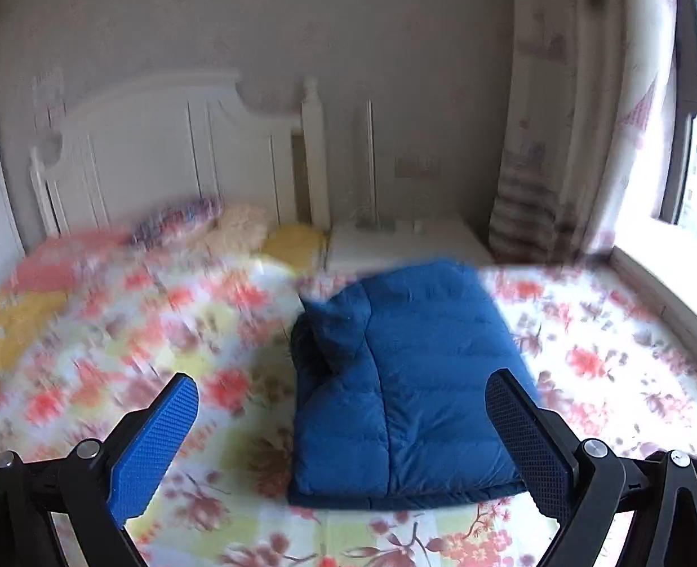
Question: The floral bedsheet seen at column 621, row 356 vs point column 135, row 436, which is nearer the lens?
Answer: point column 135, row 436

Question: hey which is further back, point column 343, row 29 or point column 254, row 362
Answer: point column 343, row 29

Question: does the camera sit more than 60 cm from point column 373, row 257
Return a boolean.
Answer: true

